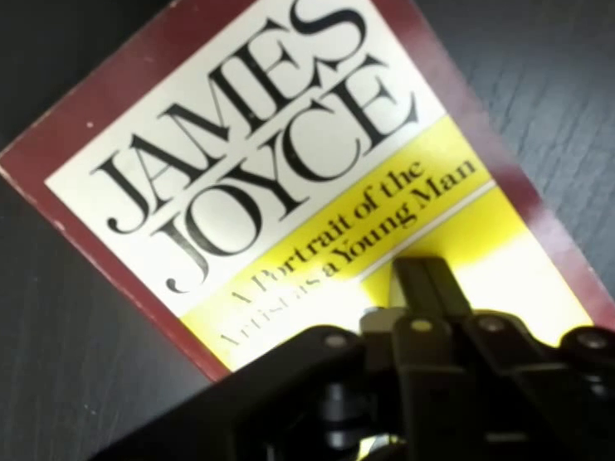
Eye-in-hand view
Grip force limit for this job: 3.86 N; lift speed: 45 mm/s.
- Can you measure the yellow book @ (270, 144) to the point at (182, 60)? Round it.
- Around 3 centimeters.
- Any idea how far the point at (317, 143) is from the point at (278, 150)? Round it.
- Around 1 centimeter.
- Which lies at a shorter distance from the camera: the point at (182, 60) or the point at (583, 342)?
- The point at (583, 342).
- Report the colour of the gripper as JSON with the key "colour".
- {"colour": "black"}
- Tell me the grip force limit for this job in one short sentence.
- The grip force limit is 3.86 N.
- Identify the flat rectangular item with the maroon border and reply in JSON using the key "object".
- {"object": "book"}
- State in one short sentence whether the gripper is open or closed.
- The gripper looks closed.
